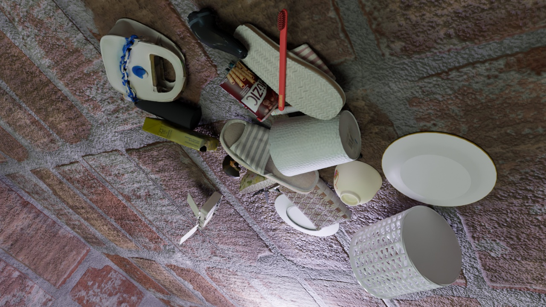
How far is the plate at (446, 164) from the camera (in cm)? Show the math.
Opposite edges: (382, 155), (496, 180)
Actual size across the view ≈ 25.0 cm
Size in pixels = √((496 − 382)² + (180 − 155)²) = 117 px
Focal length ≈ 390 px
Depth = focal length × actual size / size in pixels = 390 × 25.0 / 117 = 83.3 cm
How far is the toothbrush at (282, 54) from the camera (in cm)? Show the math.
Opposite edges: (283, 8), (282, 111)
Actual size across the view ≈ 19.3 cm
Size in pixels = √((283 − 282)² + (111 − 8)²) = 103 px
Depth = focal length × actual size / size in pixels = 390 × 19.3 / 103 = 73.1 cm
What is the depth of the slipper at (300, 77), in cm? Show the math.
Opposite edges: (234, 34), (343, 106)
Actual size across the view ≈ 25.9 cm
Size in pixels = √((343 − 234)² + (106 − 34)²) = 131 px
Depth = focal length × actual size / size in pixels = 390 × 25.9 / 131 = 77.1 cm
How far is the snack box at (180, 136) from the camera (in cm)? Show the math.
Opposite edges: (143, 122), (217, 148)
Actual size across the view ≈ 21.1 cm
Size in pixels = √((217 − 143)² + (148 − 122)²) = 78 px
Depth = focal length × actual size / size in pixels = 390 × 21.1 / 78 = 105.5 cm
